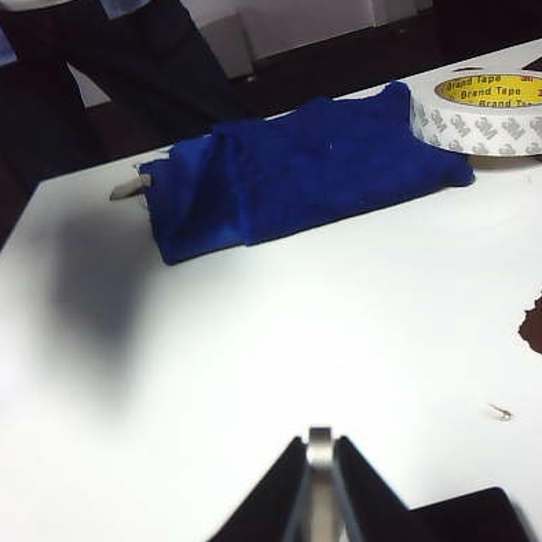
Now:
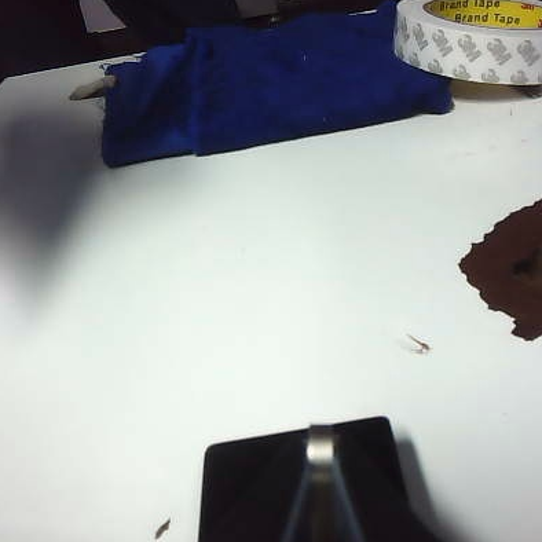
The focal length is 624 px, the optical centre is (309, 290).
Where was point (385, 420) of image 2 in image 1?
[500, 491]
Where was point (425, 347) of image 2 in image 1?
[507, 413]
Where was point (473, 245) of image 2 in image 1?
[527, 312]
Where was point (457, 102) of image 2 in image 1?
[477, 174]
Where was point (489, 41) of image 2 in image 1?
[503, 121]
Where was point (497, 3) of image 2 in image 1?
[498, 78]
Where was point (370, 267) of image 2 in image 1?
[437, 342]
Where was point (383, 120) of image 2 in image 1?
[413, 197]
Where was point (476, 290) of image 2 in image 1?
[541, 356]
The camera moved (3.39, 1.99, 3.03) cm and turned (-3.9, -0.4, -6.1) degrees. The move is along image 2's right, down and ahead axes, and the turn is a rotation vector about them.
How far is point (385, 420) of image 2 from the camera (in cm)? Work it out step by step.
In image 1: (500, 491)
Lens distortion: small
Without the rotation = (500, 491) rotated by (3.9, 0.4, 6.1) degrees = (481, 464)
Parallax in x = 481 - 385 = 96 px
Pixels from centre = 481 - 309 = 172 px
Depth = (focal length * move right - pixels from centre * move ahead) / parallax = (624 * 3.39 - 172 * 3.03) / 96 = (2115.36 - 521.16) / 96 = 1594.2 / 96 = 16.6 cm
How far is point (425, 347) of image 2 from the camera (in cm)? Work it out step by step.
In image 1: (507, 413)
Lens distortion: small
Without the rotation = (507, 413) rotated by (3.9, 0.4, 6.1) degrees = (498, 390)
Parallax in x = 498 - 425 = 73 px
Pixels from centre = 498 - 309 = 189 px
Depth = (focal length * move right - pixels from centre * move ahead) / parallax = (624 * 3.39 - 189 * 3.03) / 73 = (2115.36 - 572.67) / 73 = 1542.69 / 73 = 21.1 cm
